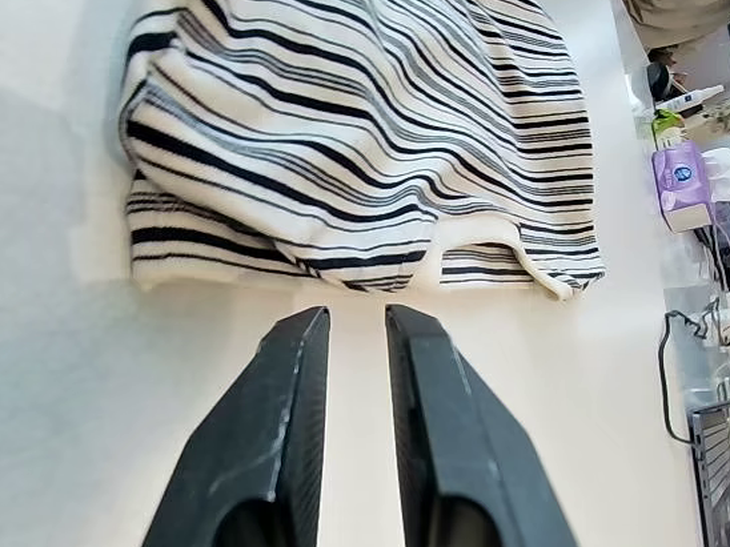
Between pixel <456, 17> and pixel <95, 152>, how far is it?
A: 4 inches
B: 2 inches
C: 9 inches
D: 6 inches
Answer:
C
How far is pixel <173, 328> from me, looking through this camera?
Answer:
4 inches
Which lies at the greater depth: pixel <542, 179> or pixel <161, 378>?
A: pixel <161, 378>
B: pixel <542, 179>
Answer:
B
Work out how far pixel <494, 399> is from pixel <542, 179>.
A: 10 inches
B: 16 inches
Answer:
A
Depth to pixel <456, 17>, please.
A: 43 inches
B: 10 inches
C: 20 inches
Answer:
B
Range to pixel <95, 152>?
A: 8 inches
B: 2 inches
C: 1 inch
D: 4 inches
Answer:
D
